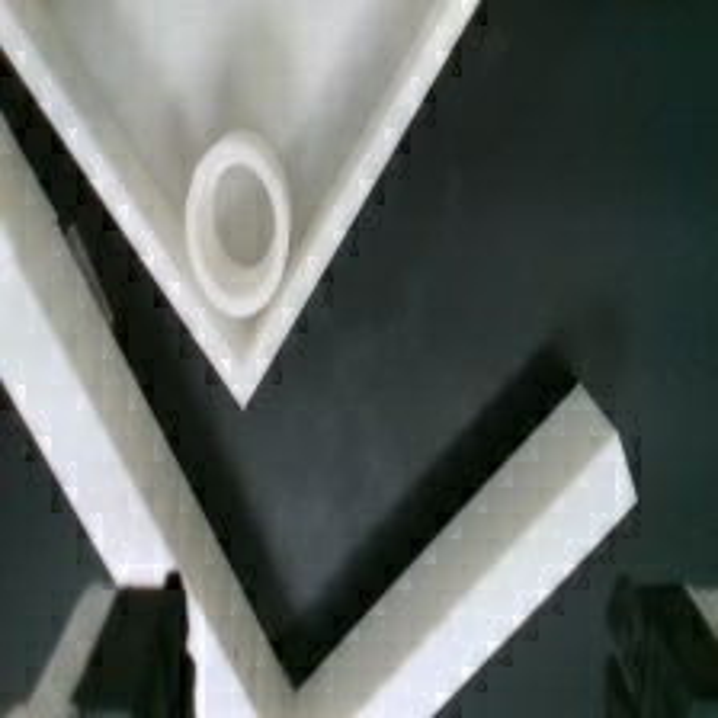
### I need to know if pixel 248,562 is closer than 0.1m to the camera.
no

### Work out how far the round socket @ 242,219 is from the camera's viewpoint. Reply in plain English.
Along the camera's viewing axis, the round socket @ 242,219 is 0.190m out.

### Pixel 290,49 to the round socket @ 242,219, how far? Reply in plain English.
The estimated distance from the round socket @ 242,219 to pixel 290,49 is 0.039m.

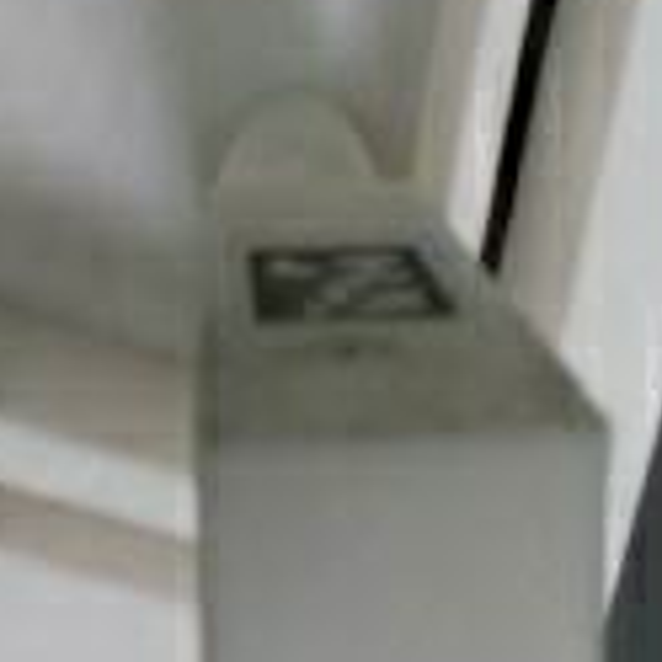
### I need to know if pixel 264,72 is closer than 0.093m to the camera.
no

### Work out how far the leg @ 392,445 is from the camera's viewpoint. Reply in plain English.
Along the camera's viewing axis, the leg @ 392,445 is 0.061m out.

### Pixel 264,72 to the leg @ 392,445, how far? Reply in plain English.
The estimated distance from the leg @ 392,445 to pixel 264,72 is 0.097m.

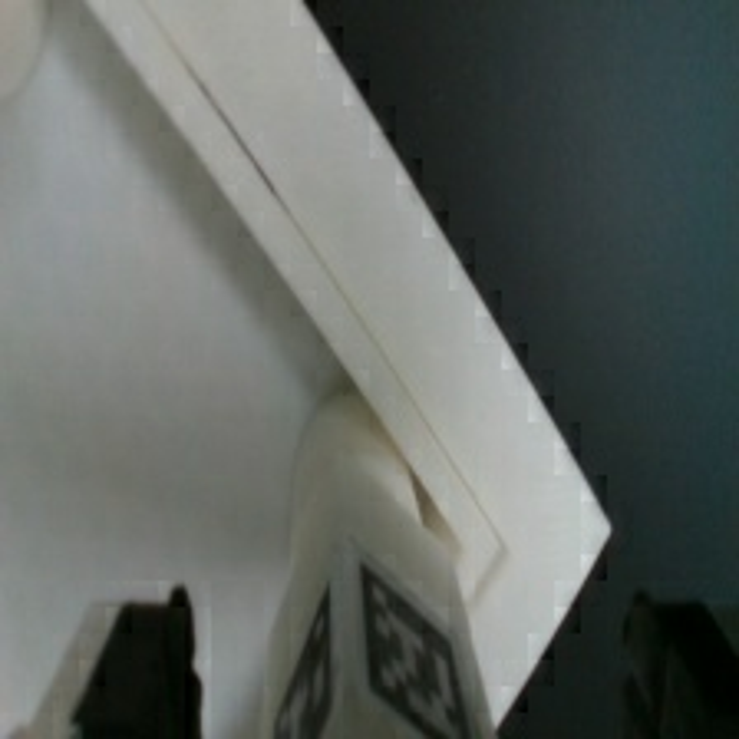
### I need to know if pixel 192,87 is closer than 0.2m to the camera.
yes

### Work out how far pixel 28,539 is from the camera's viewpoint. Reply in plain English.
Along the camera's viewing axis, pixel 28,539 is 0.144m out.

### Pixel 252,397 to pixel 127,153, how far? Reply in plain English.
The estimated distance from pixel 127,153 to pixel 252,397 is 0.047m.

